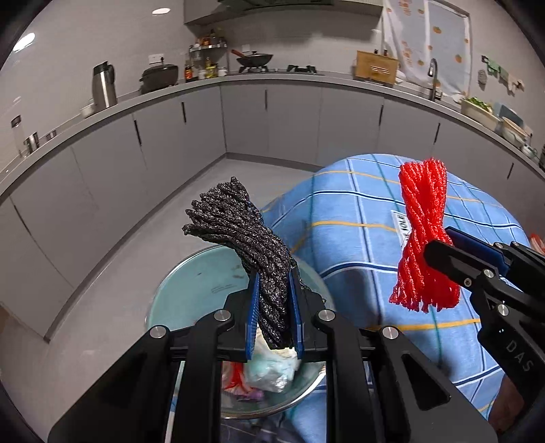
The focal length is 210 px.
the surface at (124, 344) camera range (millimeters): 639
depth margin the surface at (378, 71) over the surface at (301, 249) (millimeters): 913
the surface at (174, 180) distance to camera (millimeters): 1326
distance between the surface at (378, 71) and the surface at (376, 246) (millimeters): 1784
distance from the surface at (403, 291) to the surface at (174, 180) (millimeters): 1474
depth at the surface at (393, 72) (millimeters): 1185
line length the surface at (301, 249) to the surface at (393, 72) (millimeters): 1825
